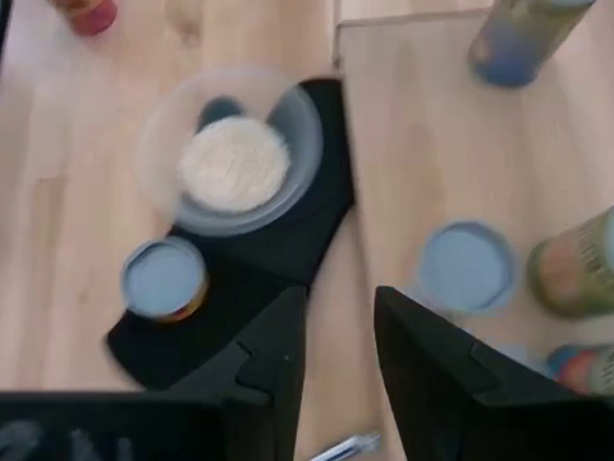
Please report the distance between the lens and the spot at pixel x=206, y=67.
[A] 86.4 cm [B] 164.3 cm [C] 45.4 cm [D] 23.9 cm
[C]
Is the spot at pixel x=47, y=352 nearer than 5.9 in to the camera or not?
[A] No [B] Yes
[A]
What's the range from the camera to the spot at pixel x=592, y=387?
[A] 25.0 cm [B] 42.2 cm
[A]
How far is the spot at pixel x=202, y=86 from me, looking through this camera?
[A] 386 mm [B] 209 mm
[A]
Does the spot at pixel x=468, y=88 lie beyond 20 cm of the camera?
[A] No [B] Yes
[B]
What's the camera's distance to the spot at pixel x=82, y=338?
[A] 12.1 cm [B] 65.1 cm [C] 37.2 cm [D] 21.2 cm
[C]
